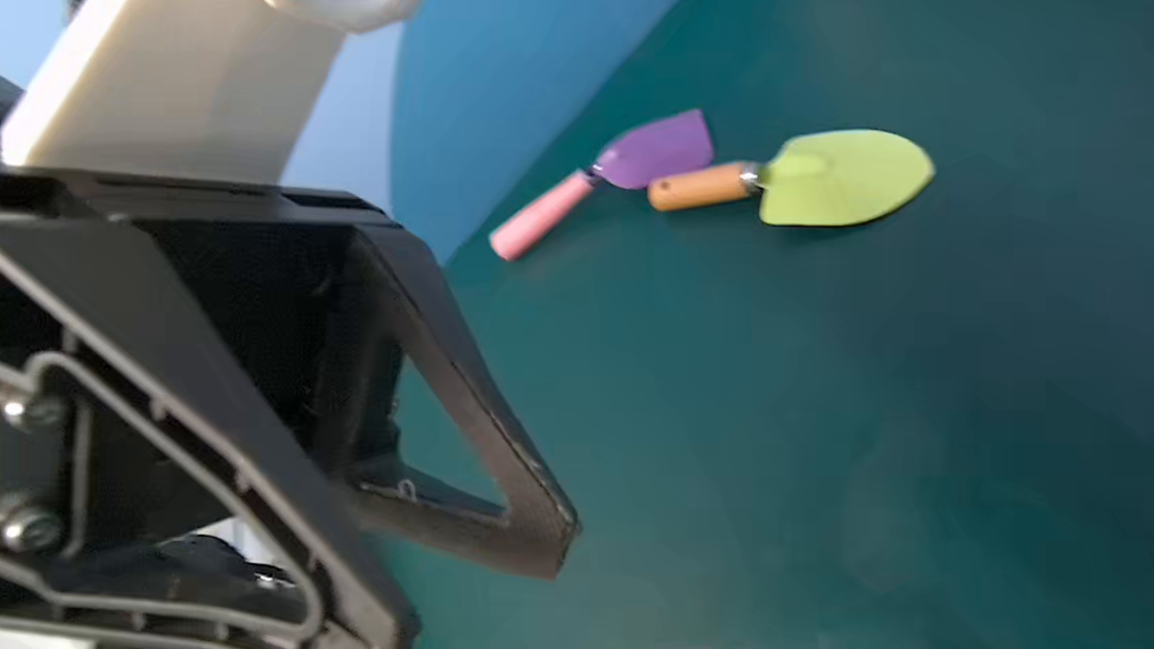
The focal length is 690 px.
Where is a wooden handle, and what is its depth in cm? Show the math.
Position in the image: (714, 186)
Edges: (649, 198), (744, 179)
Size in pixels = sqrt((744 - 649)^2 + (198 - 179)^2) = 97 px
Physical size: about 7.2 cm
Distance = focal length * physical size / size in pixels = 690 * 7.2 / 97 = 51.2 cm
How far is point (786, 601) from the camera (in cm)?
33.1
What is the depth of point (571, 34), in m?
0.668
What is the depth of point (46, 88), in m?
0.107
